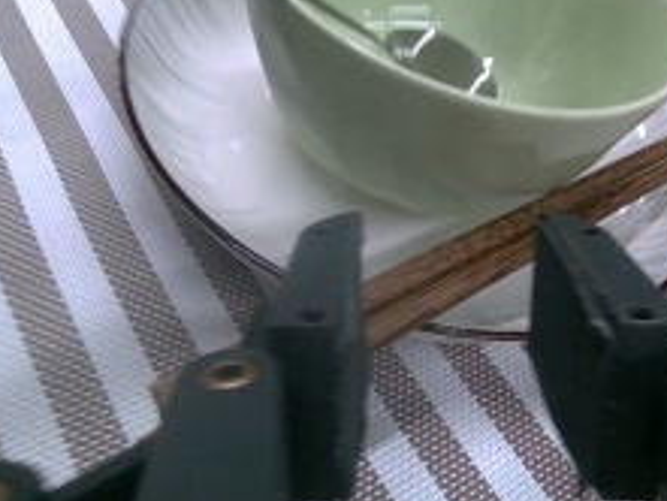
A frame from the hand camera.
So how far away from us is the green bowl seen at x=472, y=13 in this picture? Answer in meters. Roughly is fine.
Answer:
around 0.22 meters
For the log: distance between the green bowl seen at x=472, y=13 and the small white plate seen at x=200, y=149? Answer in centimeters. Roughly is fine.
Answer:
around 11 centimeters
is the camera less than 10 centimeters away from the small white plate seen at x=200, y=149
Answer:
no
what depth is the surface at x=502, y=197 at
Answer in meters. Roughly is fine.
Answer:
around 0.16 meters
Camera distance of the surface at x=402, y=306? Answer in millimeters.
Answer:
around 135 millimeters
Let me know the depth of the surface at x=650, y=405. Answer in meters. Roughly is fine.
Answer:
around 0.07 meters
